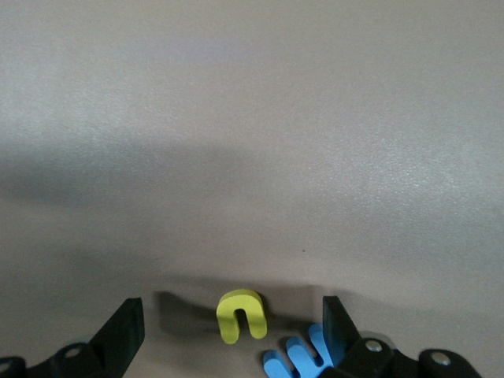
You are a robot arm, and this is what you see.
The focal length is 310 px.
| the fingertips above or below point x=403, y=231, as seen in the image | Below |
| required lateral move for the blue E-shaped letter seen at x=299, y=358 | Right |
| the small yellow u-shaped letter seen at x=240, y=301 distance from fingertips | 1.4 cm |
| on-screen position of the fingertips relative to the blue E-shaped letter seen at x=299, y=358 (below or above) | Above |
